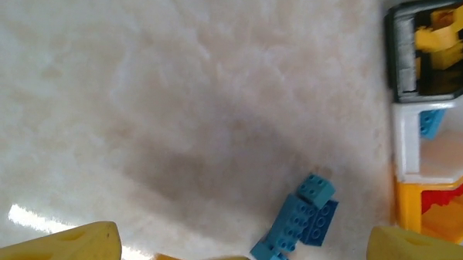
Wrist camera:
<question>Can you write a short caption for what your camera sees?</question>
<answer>Toy building bricks lie on a shiny marbled surface beside a row of small bins.</answer>
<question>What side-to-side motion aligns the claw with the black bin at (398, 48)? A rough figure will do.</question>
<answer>Right 189 millimetres.</answer>
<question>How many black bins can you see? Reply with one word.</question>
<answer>One</answer>
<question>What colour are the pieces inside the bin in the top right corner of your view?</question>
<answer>The pieces in that bin are yellow.</answer>
